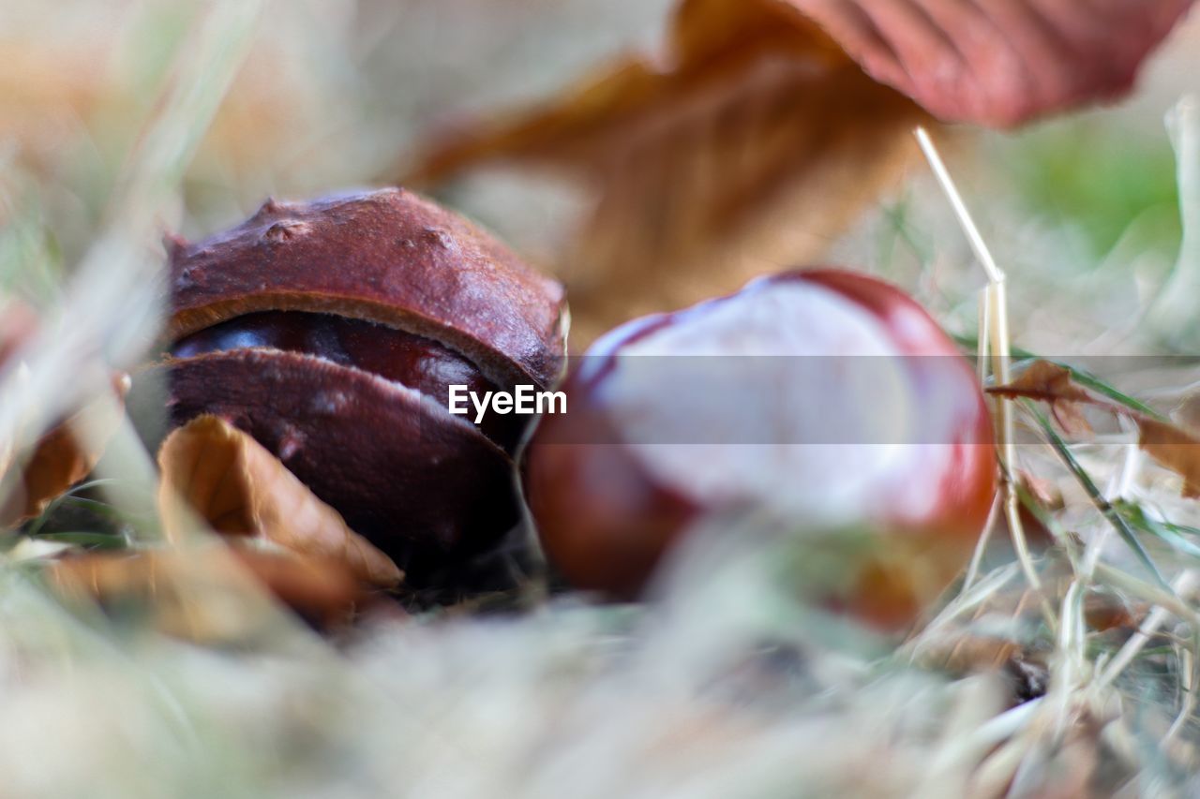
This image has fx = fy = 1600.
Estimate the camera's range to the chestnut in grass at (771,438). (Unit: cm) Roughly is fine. 12 cm
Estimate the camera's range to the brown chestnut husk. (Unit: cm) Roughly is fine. 13 cm
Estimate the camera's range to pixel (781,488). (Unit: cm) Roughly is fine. 12 cm
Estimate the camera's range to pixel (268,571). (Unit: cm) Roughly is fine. 11 cm
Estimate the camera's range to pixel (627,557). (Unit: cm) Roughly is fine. 12 cm
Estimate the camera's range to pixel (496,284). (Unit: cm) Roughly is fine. 14 cm
